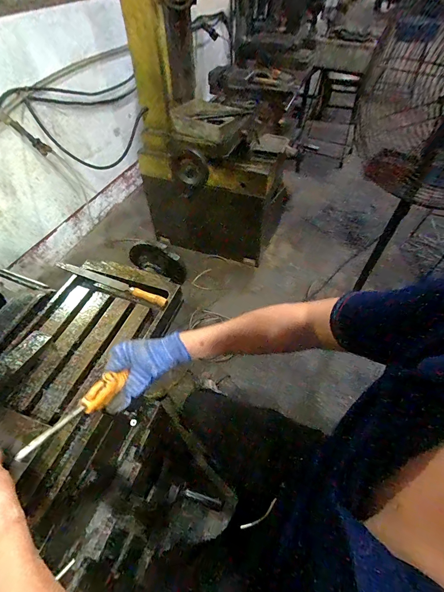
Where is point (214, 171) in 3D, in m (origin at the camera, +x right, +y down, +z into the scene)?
(-0.034, -0.564, 1.331)

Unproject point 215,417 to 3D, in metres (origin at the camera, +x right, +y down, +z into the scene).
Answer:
(-0.015, 0.273, 0.662)

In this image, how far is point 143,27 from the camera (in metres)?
1.101

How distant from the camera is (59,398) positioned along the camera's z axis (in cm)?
47.9

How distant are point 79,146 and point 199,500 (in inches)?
77.18

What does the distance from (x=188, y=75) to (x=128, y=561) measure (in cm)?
166.1

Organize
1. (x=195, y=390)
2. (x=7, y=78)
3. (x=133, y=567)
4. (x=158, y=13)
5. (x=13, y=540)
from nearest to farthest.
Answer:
(x=13, y=540), (x=133, y=567), (x=195, y=390), (x=158, y=13), (x=7, y=78)

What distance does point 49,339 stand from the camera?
1.720 ft

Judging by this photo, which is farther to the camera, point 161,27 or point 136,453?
point 161,27

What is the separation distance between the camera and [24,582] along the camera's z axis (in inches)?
10.25

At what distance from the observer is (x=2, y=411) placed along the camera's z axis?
1.479ft

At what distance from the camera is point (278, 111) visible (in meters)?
1.305

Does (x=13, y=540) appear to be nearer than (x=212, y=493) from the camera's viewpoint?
Yes

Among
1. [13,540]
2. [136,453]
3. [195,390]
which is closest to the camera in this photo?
[13,540]

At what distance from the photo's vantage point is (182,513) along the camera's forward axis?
564 mm

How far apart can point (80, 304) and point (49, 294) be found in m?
0.077

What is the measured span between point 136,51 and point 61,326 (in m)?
1.245

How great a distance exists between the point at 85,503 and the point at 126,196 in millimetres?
2199

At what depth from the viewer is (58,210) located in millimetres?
1791

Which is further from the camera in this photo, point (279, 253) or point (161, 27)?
point (279, 253)

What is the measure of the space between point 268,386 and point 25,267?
1.641 metres

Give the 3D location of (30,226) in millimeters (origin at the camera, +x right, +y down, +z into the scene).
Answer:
(-1086, -395, 1667)

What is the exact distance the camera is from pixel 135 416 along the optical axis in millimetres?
633
